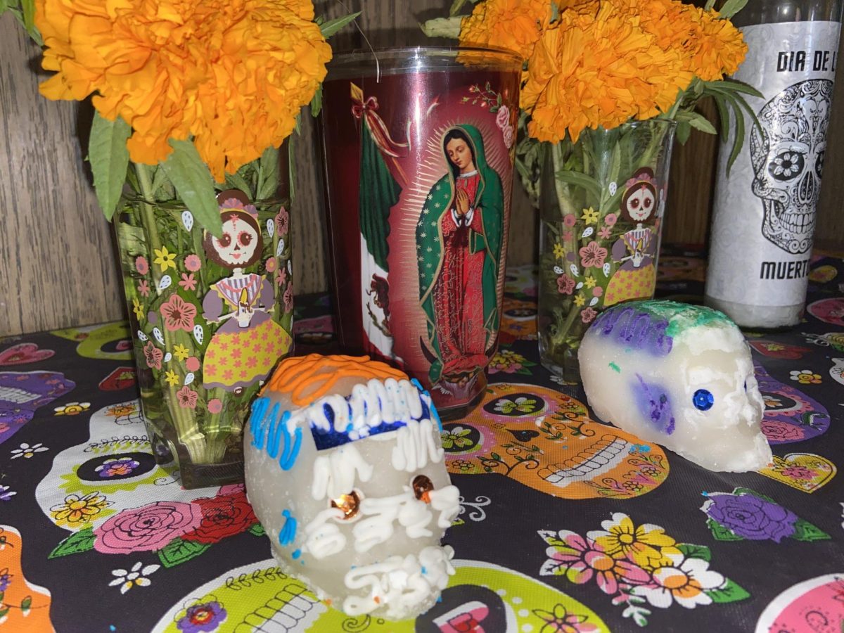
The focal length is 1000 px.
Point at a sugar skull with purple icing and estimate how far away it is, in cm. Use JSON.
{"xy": [678, 381], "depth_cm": 36.3}
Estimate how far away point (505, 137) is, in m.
0.391
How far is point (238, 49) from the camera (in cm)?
29.6
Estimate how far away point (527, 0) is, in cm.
40.8
